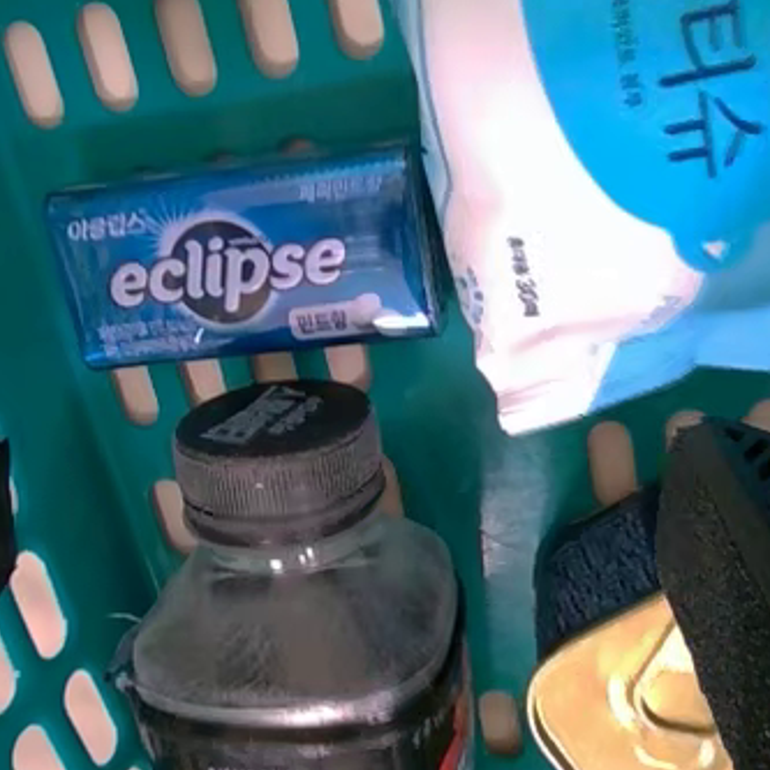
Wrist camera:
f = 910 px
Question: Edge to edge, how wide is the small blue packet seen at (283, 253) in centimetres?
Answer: about 3.7 cm

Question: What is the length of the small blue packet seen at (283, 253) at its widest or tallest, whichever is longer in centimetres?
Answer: about 7.5 cm

